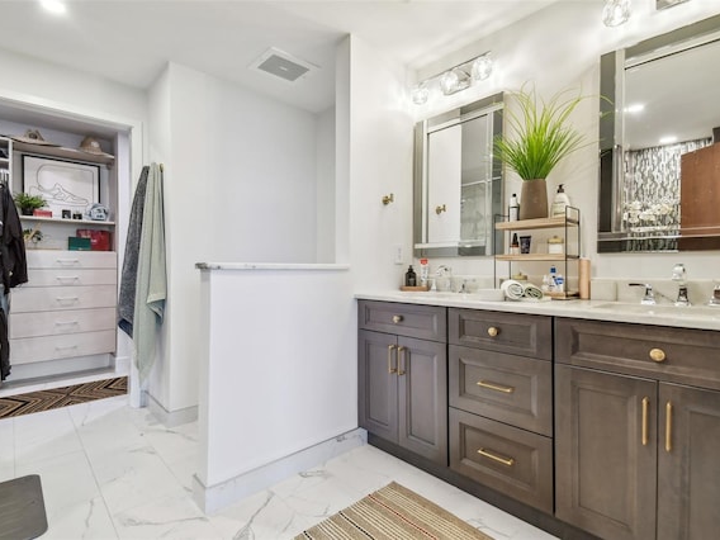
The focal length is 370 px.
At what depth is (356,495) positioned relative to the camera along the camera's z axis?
1696 millimetres

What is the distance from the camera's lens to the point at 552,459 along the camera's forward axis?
135 centimetres

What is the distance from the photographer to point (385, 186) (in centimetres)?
240

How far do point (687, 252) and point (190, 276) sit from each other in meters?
2.73

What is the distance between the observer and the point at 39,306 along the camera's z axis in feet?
11.7

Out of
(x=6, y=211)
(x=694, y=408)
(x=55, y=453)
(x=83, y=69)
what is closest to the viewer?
(x=694, y=408)

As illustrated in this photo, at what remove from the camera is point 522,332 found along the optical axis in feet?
4.71

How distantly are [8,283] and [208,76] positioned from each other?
242 cm

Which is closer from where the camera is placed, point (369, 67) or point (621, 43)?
point (621, 43)

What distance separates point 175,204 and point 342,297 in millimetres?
1314

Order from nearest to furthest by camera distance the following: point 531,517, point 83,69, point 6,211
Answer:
1. point 531,517
2. point 83,69
3. point 6,211

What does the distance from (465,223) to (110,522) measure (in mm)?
2237

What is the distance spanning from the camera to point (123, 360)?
3780mm

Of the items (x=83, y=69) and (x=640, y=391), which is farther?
(x=83, y=69)

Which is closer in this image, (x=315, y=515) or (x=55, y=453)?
(x=315, y=515)

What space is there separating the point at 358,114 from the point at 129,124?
1.80 meters

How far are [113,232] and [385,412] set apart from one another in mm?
3678

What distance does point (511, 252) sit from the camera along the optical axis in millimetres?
1982

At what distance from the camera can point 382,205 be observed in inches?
93.6

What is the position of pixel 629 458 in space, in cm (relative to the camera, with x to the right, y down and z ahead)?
(88, 61, 117)

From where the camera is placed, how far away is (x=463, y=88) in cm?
226

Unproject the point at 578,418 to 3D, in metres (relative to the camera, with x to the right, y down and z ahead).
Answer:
(0.78, 0.53, 1.29)

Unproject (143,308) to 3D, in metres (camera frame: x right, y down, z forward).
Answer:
(-1.42, 0.25, 2.53)
